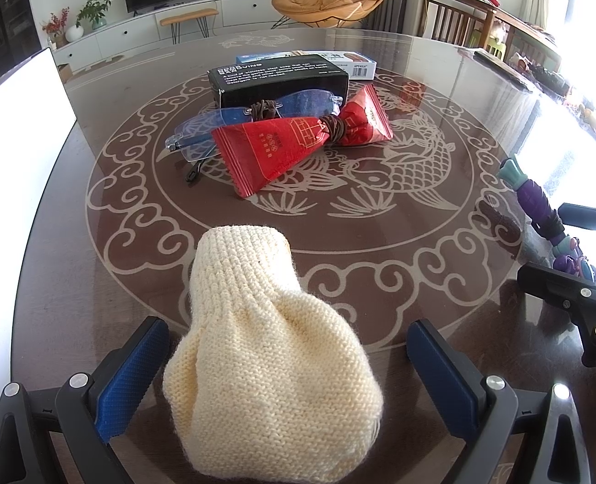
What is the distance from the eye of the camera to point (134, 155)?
7.22 inches

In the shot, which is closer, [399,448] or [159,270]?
[399,448]

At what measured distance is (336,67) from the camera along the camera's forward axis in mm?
202

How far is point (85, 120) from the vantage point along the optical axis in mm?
227

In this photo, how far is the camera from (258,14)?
1946mm

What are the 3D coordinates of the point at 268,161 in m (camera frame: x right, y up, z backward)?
(-0.017, 0.046, -0.157)

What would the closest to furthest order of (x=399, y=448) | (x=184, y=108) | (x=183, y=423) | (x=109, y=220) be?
(x=183, y=423)
(x=399, y=448)
(x=109, y=220)
(x=184, y=108)

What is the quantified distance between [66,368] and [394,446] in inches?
6.13

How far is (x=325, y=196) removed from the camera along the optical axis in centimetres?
16.2

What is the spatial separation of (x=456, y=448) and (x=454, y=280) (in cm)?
8.6

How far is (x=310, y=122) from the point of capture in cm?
15.7

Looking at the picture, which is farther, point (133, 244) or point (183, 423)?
point (133, 244)

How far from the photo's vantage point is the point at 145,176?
0.554ft

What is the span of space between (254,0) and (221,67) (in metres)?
2.620

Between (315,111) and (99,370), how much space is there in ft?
0.631

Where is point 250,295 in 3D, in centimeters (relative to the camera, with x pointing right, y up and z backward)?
(-1.6, -1.8, -9.0)

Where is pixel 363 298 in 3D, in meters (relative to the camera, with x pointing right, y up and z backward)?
(0.030, -0.026, -0.126)

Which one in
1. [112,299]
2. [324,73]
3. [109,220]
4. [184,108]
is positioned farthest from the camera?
[184,108]

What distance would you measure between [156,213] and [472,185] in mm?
216

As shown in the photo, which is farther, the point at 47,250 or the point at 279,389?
the point at 47,250

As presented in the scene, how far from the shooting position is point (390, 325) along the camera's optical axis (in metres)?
0.119

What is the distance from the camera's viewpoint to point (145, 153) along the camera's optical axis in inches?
7.27

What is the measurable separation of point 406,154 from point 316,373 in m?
0.174
